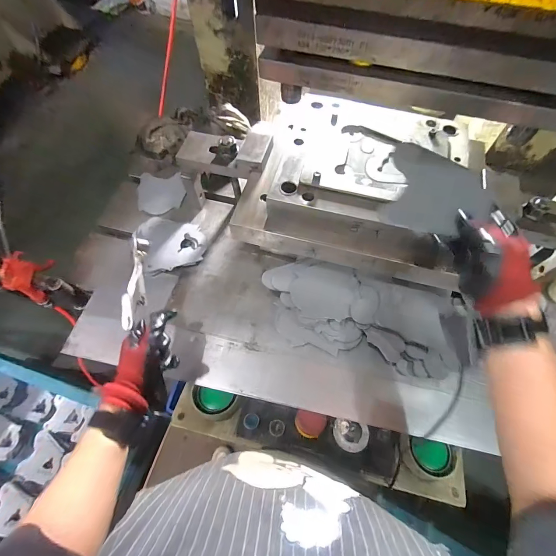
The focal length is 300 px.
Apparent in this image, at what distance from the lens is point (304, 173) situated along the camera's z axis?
0.510m

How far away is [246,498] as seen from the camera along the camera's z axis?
0.255m

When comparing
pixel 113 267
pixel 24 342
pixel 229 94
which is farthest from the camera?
pixel 24 342

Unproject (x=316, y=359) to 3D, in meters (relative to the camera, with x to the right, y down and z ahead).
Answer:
(0.072, 0.150, 0.557)

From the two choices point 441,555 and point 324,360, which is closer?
point 441,555

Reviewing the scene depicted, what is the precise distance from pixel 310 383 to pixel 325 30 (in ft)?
1.644

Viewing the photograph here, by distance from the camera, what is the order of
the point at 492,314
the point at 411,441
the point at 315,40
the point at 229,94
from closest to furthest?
the point at 315,40, the point at 492,314, the point at 411,441, the point at 229,94

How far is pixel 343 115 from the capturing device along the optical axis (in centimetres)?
57.7

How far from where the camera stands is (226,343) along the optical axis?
0.580 metres

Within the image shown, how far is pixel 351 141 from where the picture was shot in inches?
21.76

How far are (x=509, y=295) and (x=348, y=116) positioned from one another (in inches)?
16.94

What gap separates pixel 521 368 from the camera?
30.9cm

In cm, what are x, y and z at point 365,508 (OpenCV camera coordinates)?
(7.7, 20.0, 25.7)

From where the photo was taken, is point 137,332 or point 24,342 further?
point 24,342

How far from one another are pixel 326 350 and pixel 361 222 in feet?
0.777

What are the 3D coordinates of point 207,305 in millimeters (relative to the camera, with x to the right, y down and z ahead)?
(-139, 55, 612)

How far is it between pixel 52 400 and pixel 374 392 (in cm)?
129.2

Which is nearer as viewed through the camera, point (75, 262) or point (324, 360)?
point (324, 360)

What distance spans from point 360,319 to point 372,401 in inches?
6.13

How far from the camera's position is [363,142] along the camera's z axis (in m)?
0.552

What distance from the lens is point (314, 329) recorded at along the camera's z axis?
552mm

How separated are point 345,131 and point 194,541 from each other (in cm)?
60.5

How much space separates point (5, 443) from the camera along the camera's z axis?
1149mm
